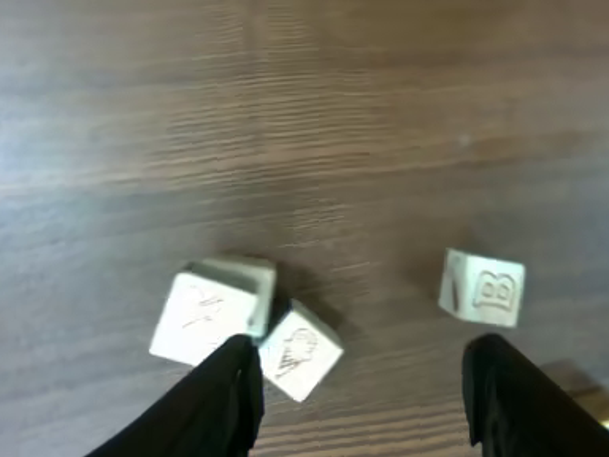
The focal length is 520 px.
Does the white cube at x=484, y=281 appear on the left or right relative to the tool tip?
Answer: right
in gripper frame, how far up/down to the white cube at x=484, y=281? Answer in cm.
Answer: 7.5 down
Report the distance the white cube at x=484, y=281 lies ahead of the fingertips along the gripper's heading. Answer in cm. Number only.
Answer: 12.3
